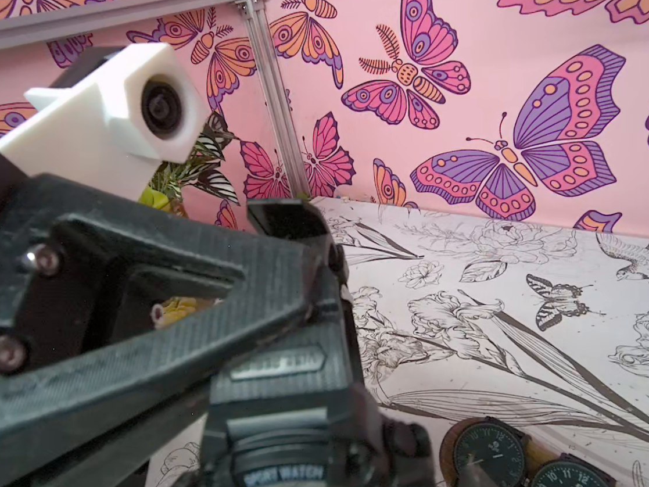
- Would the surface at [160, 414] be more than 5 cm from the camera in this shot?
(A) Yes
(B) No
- A
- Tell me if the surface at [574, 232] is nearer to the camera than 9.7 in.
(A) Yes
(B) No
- B
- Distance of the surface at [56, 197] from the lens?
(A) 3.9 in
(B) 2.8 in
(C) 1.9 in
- A
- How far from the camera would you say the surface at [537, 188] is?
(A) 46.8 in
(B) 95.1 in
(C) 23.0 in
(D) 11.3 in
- C
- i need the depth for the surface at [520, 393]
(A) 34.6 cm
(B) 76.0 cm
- A
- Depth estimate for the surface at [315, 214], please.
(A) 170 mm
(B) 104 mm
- B
